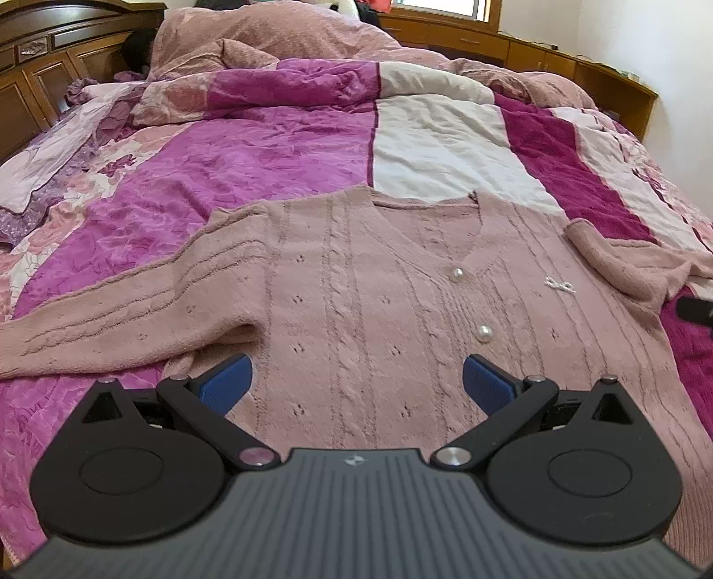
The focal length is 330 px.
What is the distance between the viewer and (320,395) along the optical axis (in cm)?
21.0

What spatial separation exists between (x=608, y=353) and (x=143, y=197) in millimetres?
580

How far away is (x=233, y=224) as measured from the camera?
298 mm

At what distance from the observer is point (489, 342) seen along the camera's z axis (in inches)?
9.49

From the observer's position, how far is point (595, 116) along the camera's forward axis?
0.747 m

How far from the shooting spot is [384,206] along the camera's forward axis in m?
0.392

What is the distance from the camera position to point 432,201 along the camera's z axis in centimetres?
41.1

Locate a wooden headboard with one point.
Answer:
[40, 71]

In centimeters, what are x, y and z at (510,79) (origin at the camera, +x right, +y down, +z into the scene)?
(41.0, -53.7, 70.4)

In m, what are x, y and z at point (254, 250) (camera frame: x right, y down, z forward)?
(-0.087, -0.025, 0.273)

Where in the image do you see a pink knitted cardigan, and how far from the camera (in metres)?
(379,303), 0.273 metres

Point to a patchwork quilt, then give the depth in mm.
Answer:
[276,151], 494 mm

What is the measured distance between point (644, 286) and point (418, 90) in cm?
62.0

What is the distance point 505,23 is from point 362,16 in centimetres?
130.9

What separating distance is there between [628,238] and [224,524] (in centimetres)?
55.9

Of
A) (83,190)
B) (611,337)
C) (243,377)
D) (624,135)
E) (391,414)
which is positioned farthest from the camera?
(624,135)

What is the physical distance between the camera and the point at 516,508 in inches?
1.63

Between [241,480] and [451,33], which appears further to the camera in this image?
[451,33]

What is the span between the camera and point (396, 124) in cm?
61.6

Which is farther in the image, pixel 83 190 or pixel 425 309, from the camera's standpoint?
pixel 83 190

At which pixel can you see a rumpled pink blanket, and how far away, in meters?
[276,35], 0.862 meters
